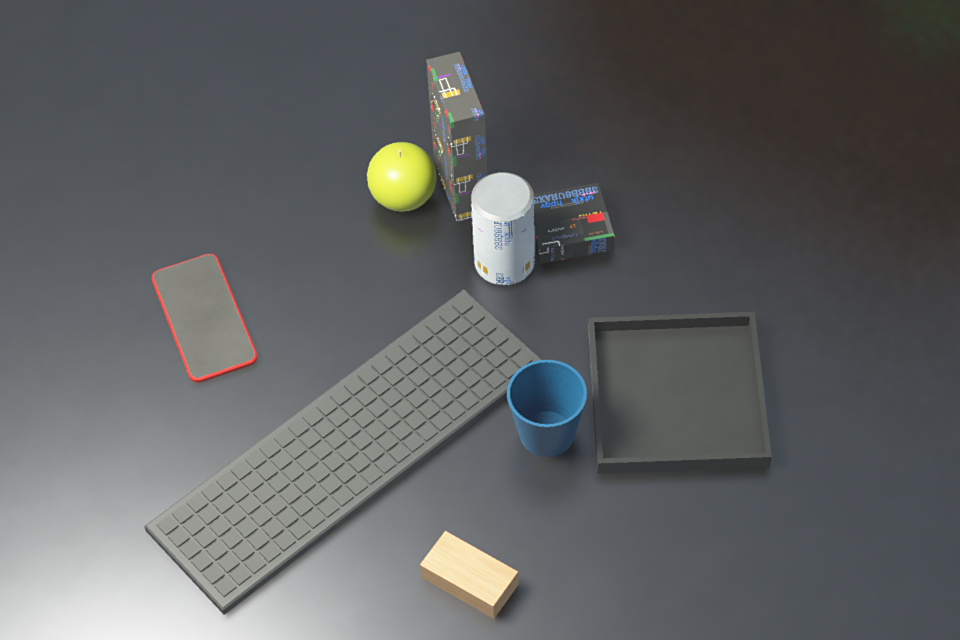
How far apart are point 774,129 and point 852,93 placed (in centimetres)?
10.7

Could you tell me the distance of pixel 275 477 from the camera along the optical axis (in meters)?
2.28

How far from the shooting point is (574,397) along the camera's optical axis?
2292mm

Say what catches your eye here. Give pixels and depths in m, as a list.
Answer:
- tray (678, 393): 2.342 m
- block (469, 574): 2.200 m

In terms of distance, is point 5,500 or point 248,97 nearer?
point 5,500

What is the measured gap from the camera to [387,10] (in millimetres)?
2669

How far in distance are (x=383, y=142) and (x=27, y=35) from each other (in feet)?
1.53

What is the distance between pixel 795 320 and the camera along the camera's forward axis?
239.5cm

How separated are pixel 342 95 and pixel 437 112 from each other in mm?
217

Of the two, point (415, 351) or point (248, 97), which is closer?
point (415, 351)

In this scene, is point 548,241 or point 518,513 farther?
point 548,241

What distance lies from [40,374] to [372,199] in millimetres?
418

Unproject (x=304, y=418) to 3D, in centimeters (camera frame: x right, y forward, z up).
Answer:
(-18.3, 232.2, -10.3)

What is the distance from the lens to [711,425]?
231.9cm

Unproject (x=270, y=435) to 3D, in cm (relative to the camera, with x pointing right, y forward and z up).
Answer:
(-21.8, 231.5, -12.0)

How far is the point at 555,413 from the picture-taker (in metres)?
2.33

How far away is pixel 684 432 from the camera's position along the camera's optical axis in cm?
231.5

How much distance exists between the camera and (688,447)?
230.4 cm
